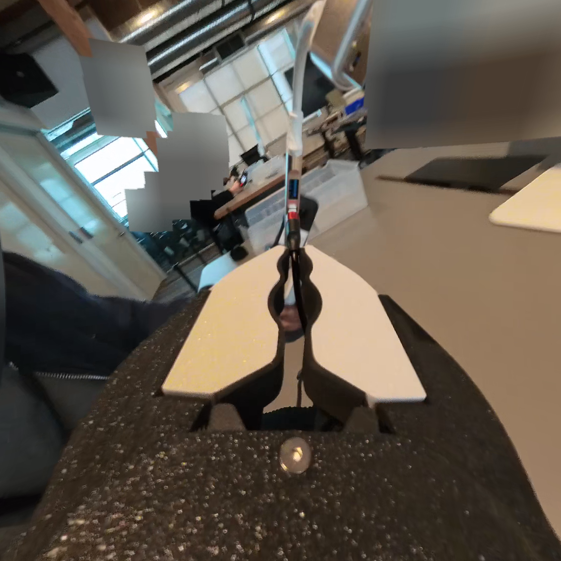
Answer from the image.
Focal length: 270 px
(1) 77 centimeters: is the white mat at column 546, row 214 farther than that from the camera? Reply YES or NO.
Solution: NO.
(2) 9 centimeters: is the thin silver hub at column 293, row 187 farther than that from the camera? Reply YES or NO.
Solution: YES.
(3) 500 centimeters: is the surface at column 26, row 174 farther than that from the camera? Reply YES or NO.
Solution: NO.
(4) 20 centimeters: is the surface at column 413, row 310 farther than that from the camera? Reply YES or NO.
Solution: YES.
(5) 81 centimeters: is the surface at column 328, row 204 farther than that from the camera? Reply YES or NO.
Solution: NO.
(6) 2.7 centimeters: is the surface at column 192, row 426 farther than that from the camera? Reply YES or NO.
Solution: YES.
